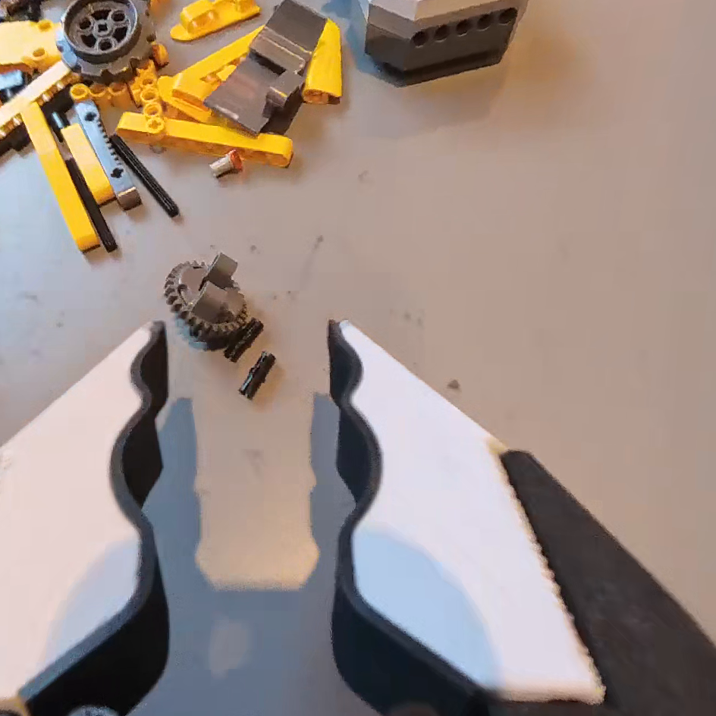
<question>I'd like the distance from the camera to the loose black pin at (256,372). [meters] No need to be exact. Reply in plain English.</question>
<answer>Roughly 0.20 m from the viewpoint.</answer>
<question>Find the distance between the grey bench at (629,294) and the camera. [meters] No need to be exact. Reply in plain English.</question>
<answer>Roughly 0.22 m from the viewpoint.</answer>
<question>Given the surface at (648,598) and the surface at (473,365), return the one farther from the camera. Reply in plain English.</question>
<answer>The surface at (473,365).</answer>
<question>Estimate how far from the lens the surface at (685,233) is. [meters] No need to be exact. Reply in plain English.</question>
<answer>Close to 0.23 m.</answer>
